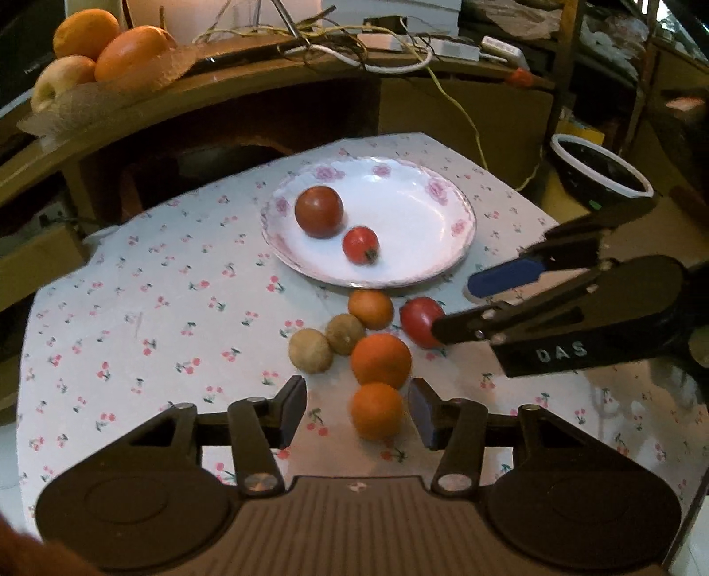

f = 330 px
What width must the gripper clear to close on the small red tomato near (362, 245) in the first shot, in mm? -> 28 mm
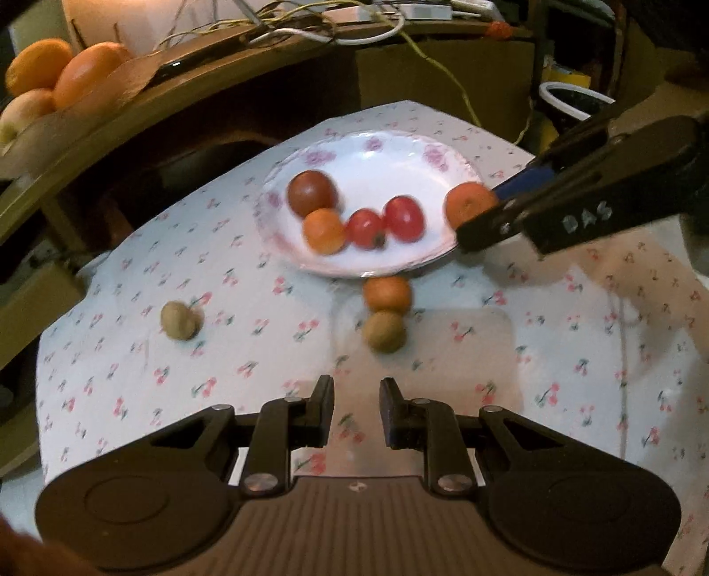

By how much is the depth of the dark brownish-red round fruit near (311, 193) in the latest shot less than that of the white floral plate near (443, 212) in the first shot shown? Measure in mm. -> 56 mm
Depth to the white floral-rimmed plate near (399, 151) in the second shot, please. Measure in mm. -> 287 mm
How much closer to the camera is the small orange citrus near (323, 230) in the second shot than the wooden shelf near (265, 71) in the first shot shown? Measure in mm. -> 60 mm
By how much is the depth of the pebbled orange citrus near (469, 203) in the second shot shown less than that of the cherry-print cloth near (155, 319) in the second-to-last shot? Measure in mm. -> 54 mm
